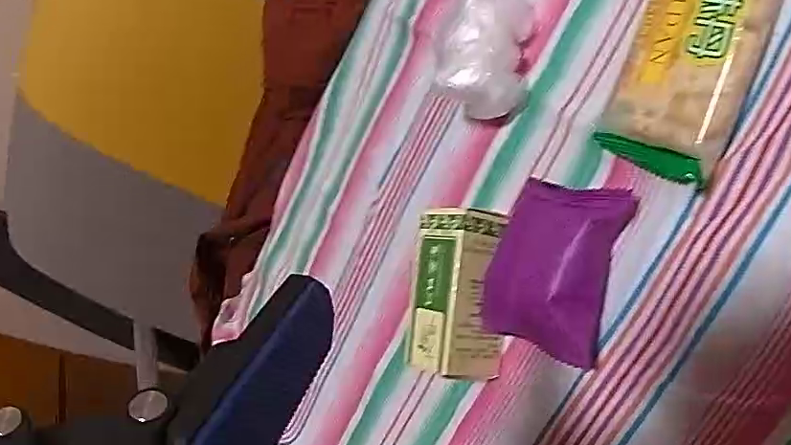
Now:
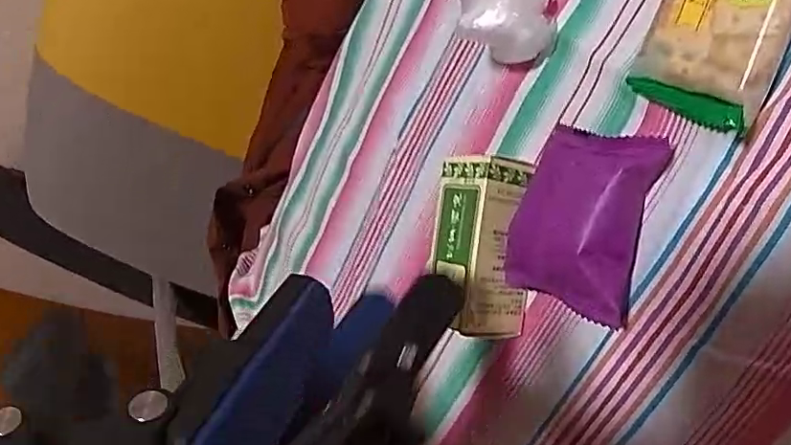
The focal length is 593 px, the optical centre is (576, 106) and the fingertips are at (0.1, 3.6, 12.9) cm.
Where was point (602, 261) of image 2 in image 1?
[572, 308]
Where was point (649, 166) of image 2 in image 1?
[615, 217]
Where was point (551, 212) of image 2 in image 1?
[523, 262]
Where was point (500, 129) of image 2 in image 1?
[475, 183]
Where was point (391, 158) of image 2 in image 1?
[370, 209]
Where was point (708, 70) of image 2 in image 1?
[668, 126]
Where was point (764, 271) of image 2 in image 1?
[725, 312]
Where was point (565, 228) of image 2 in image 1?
[537, 278]
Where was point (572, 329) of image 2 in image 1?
[547, 371]
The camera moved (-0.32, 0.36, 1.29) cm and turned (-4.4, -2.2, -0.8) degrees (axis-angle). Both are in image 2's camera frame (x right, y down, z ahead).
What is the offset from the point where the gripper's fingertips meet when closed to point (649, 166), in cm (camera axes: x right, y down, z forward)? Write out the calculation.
Same point in image 1: (615, 217)
Lens distortion: small
Corrected for the turn = (615, 217) rotated by (4.4, 2.2, 0.8) degrees = (636, 171)
Parallax in x = 636 - 649 = -13 px
Pixels from centre = 636 - 576 = 60 px
Depth = (focal length · move right - pixels from centre · move ahead) / parallax = (593 · (-0.32) - 60 · 1.29) / (-13) = (-189.76 - 77.4) / (-13) = -267.16 / (-13) = 20.6 cm
Right of the camera = (x - centre x) · depth / focal length = (649 - 576) · 20.6 / 593 = 2.5 cm
Down from the camera = (y - centre y) · depth / focal length = (166 - 106) · 20.6 / 593 = 2.1 cm
Offset = (right, down, depth) - fingertips = (2.5, 2.1, 20.6) - (0.1, 3.6, 12.9) = (2.4, -1.5, 7.7) cm
Would closing now pinch that exact spot? no
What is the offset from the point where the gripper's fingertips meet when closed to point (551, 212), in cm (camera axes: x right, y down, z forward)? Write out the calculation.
Same point in image 1: (523, 262)
Lens distortion: small
Corrected for the turn = (523, 262) rotated by (4.4, 2.2, 0.8) degrees = (545, 213)
Parallax in x = 545 - 551 = -6 px, too small to triangulate
Depth ≈ 20.6 cm
Right of the camera = (x - centre x) · depth / focal length = (551 - 576) · 20.6 / 593 = -0.9 cm
Down from the camera = (y - centre y) · depth / focal length = (212 - 106) · 20.6 / 593 = 3.7 cm
Offset = (right, down, depth) - fingertips = (-0.9, 3.7, 20.6) - (0.1, 3.6, 12.9) = (-1.0, 0.1, 7.7) cm
Would closing now pinch that exact spot? no
